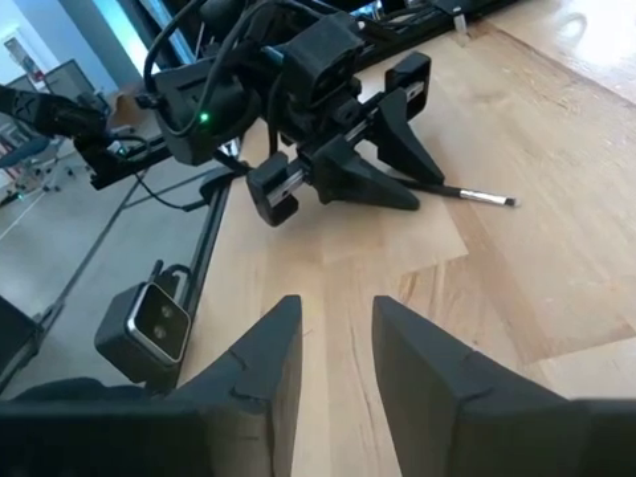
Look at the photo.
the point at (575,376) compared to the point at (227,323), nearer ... the point at (575,376)
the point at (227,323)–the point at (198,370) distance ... 0.038 m
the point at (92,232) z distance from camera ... 2.933 m
